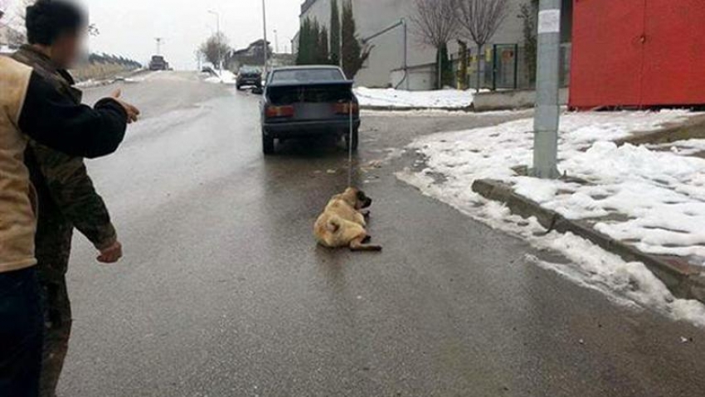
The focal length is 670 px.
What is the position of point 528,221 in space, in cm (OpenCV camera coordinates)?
(186, 25, 713)

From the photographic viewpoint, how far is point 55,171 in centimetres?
263

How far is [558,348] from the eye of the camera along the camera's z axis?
4.08 metres

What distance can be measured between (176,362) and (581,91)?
1523cm

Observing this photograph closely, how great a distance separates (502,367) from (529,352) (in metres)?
0.29

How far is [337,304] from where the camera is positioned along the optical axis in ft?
16.1

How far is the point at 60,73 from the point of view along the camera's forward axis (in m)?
2.65

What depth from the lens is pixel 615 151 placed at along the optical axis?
970cm

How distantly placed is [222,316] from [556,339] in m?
2.24

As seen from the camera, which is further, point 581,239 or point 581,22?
point 581,22

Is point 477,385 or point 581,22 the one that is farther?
point 581,22

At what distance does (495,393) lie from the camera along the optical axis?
3.54m

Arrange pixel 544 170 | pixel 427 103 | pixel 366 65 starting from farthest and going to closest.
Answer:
pixel 366 65 > pixel 427 103 > pixel 544 170

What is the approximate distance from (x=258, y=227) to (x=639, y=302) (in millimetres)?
4066

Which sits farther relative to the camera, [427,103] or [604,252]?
[427,103]

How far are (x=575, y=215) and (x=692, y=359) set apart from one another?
2870mm

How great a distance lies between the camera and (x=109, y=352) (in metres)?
4.13

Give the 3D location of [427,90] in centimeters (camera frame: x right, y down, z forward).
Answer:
(388, -558, 3488)

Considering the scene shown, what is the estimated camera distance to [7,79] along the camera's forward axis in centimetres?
204

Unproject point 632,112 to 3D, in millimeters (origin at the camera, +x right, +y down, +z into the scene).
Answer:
(6174, -1902, 14867)

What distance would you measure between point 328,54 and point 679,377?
1567 inches

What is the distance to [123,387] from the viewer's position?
145 inches

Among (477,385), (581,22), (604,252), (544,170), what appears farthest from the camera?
(581,22)
